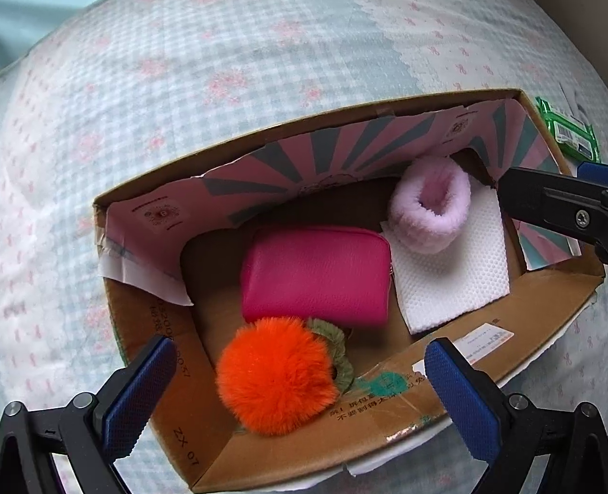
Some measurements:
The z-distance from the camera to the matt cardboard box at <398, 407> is 5 inches.
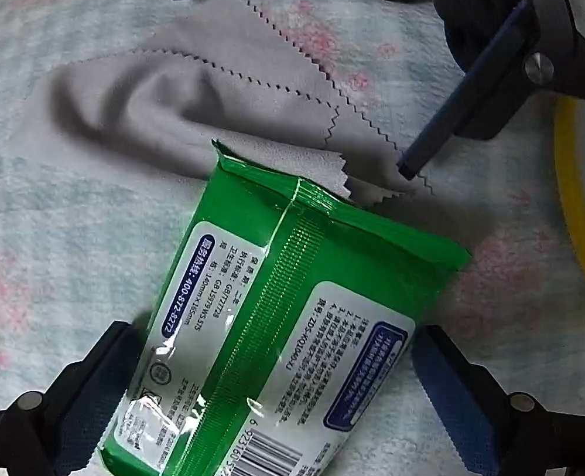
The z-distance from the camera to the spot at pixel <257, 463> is 3 inches.
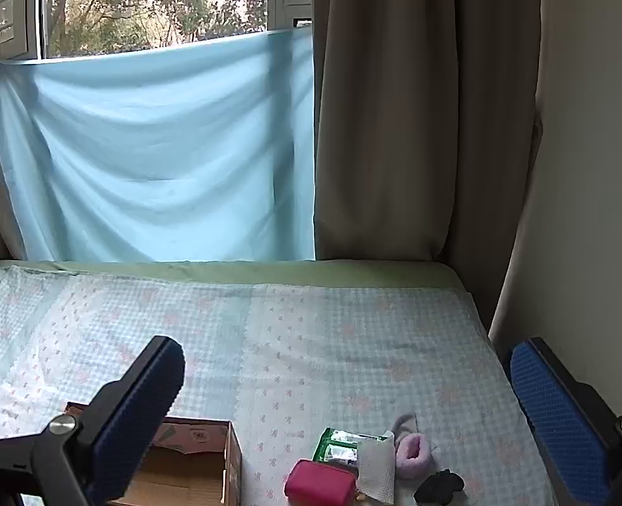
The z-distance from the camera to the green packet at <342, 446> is 23 inches.
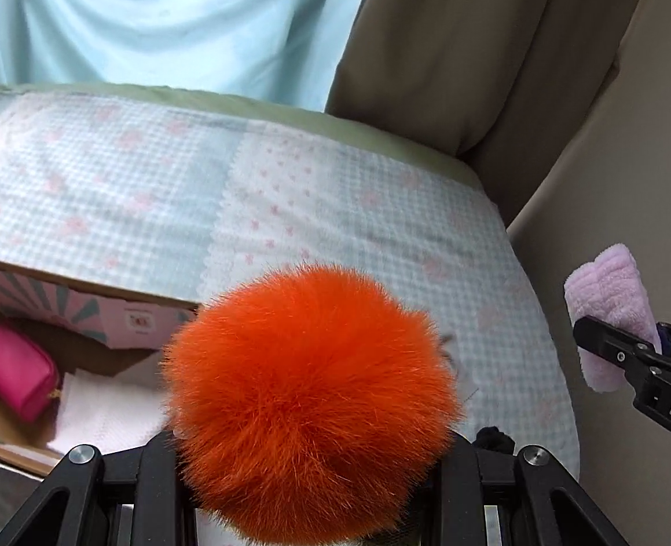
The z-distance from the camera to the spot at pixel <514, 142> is 29 inches.
